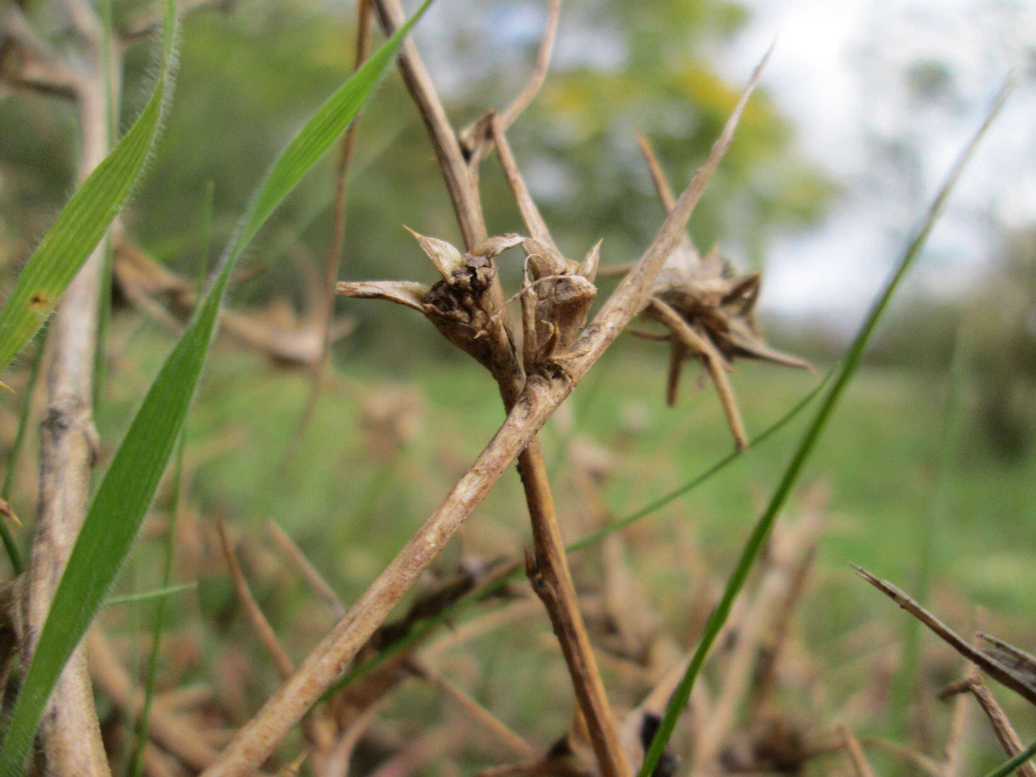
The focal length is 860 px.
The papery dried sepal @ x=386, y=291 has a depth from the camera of 2.2 inches.
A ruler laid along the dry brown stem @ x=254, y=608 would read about 0.7 inches.
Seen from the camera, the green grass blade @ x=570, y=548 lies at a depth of 2.9 inches.
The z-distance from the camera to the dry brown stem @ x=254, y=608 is 3.5 inches.
